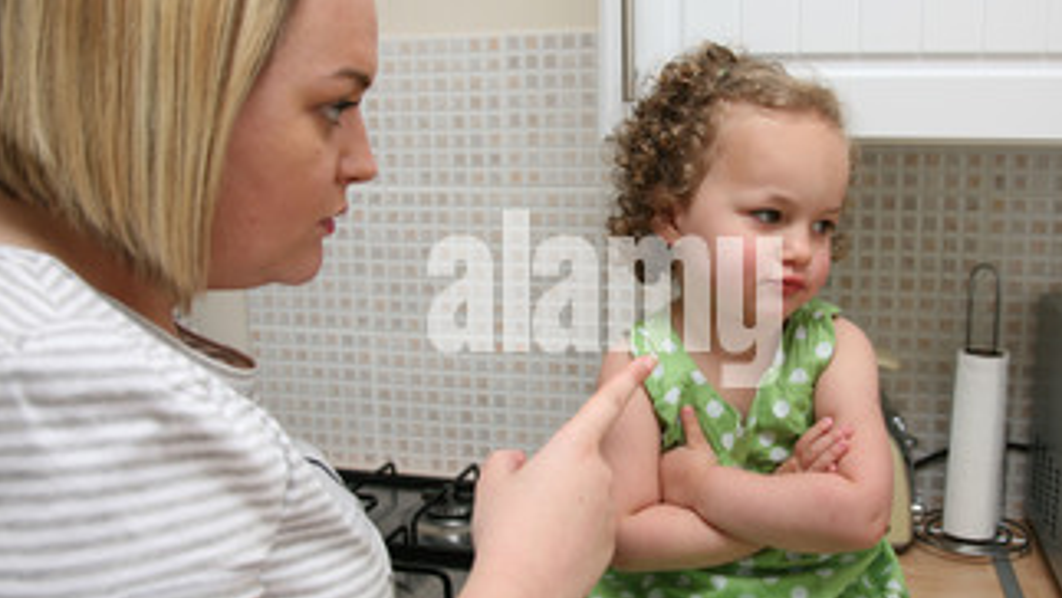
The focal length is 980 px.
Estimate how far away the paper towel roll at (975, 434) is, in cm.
127.7
